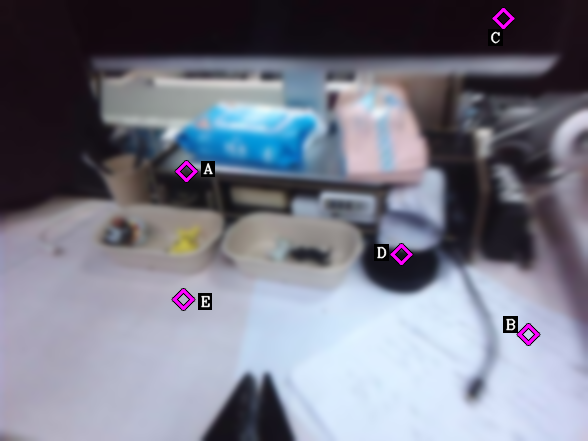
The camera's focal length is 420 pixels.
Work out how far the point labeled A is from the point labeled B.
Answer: 19.8 in
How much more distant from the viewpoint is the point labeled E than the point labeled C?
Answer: 3.2 in
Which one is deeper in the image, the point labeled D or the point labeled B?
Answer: The point labeled D
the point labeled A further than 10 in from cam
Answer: Yep
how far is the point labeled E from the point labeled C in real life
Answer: 20.5 in
